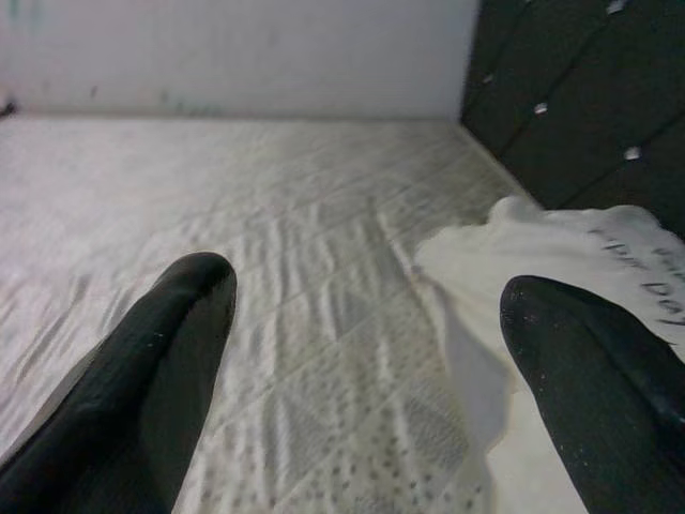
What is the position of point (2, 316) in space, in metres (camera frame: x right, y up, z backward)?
(-0.455, -0.079, -0.575)

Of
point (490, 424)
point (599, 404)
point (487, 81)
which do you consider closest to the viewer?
point (599, 404)

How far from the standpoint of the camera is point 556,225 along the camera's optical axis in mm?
505

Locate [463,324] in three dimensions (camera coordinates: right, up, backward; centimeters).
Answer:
(12.4, -7.1, -45.4)

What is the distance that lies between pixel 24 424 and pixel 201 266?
496 millimetres

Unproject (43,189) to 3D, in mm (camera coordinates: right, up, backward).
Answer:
(-610, 137, -873)

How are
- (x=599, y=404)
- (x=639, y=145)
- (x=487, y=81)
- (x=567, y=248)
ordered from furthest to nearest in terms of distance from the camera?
(x=487, y=81), (x=639, y=145), (x=567, y=248), (x=599, y=404)

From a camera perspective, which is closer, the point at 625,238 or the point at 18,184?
the point at 625,238

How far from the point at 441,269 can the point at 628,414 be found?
1.562 feet

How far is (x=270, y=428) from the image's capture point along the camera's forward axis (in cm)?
45.7

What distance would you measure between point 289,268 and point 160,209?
0.32m

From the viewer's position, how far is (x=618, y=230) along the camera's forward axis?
488mm

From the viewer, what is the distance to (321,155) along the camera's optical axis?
1064 mm

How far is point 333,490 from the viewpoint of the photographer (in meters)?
0.41

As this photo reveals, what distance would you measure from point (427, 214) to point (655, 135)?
1.243 feet

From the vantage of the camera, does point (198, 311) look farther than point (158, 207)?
No

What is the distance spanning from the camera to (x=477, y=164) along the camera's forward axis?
41.76 inches

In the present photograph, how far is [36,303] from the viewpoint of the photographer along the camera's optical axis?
0.60 meters

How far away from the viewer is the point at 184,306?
0.07 meters

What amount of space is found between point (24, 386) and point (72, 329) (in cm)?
9.0

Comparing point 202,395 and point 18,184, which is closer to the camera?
point 202,395

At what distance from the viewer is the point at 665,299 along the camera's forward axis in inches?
14.98

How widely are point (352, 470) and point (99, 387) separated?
415 millimetres
